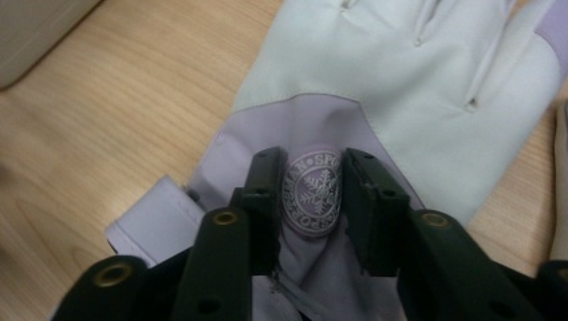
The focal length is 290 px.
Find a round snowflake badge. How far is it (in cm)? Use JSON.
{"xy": [312, 175], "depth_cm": 9.7}
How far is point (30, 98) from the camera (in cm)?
19.4
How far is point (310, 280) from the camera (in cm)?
9.3
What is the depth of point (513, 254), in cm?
14.2
